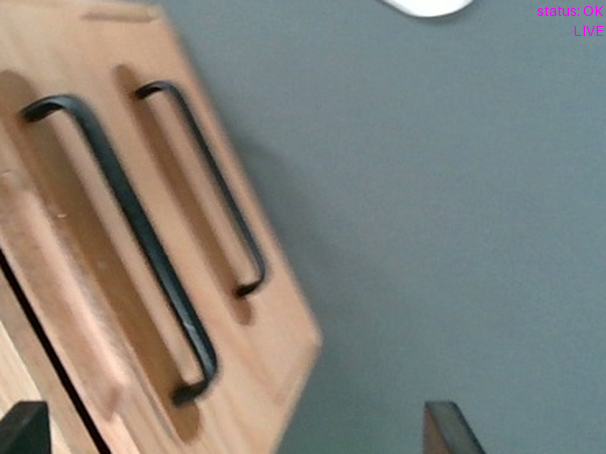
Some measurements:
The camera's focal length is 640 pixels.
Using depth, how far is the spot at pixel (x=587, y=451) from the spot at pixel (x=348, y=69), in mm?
401 mm
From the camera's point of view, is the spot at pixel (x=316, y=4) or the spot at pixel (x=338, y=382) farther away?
the spot at pixel (x=338, y=382)
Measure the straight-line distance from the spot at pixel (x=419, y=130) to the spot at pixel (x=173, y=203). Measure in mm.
227 mm
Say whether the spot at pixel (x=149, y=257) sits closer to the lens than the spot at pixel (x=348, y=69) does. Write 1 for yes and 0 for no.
1
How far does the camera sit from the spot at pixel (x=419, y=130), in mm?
535 mm
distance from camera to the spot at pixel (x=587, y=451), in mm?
587 mm
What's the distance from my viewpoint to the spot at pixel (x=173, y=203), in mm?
419 mm
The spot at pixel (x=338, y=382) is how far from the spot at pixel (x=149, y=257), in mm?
343 mm
